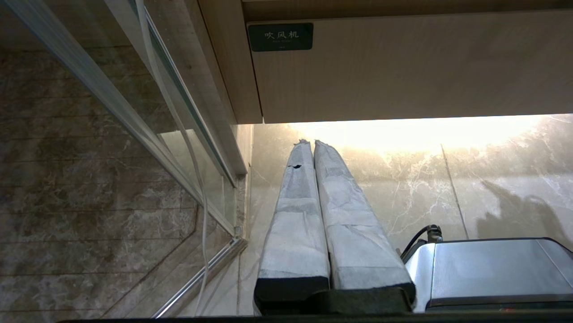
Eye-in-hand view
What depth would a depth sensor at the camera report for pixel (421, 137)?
About 33.2 in.
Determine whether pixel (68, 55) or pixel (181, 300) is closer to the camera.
The closer one is pixel (68, 55).
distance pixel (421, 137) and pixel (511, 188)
10.5 in
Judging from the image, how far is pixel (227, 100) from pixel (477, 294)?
Close to 20.5 in.
